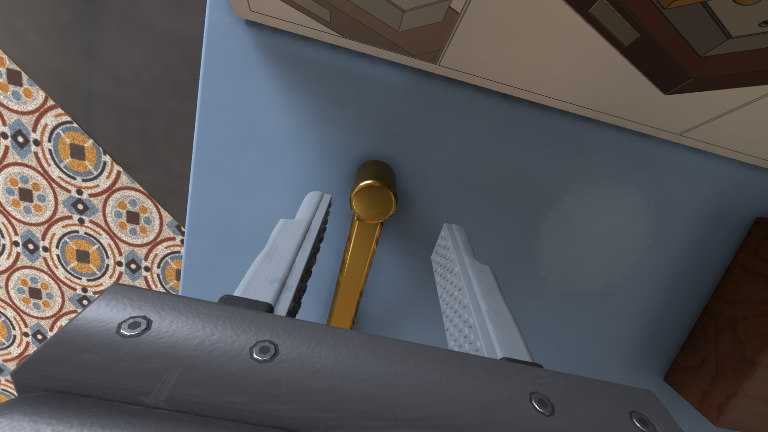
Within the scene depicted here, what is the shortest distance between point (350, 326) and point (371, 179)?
0.10 m

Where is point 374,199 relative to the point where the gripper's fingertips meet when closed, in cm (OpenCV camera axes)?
(-0.5, -1.4, 2.2)

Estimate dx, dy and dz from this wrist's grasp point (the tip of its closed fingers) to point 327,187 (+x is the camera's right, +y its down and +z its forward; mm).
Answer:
(-35, -23, 56)

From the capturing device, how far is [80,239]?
106.5 centimetres

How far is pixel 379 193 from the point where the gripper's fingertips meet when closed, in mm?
27

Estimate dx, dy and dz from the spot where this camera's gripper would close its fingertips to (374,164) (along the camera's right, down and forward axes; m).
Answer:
(-0.005, -0.035, 0.040)

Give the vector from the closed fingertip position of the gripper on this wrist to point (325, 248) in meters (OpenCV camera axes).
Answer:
(-0.039, 0.016, 0.068)

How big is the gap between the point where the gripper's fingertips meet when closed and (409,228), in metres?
0.07

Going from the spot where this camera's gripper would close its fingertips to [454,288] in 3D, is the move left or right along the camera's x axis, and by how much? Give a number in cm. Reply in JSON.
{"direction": "right", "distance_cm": 2.5}

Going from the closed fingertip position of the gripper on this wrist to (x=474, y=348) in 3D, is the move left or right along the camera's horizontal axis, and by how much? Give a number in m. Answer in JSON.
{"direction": "right", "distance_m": 0.025}

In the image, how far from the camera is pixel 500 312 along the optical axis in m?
0.10

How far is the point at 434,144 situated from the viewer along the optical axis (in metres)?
0.20

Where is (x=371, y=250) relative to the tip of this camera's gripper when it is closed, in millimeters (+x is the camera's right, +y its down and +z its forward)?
(-7, 15, 39)

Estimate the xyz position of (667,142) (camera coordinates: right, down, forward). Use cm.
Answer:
(18.0, -4.7, 21.1)

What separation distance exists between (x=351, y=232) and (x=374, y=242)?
0.047 ft

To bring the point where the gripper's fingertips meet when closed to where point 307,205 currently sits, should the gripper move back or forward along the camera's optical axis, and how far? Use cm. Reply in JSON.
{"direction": "back", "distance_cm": 2.2}

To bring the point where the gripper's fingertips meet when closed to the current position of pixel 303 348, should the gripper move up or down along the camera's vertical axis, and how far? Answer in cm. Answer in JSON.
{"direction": "down", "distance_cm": 1.8}

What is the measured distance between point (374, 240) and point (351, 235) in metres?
0.01

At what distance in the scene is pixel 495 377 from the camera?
6.3 cm

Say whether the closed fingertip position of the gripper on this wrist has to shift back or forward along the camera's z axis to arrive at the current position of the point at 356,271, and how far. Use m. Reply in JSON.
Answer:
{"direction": "forward", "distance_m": 0.045}
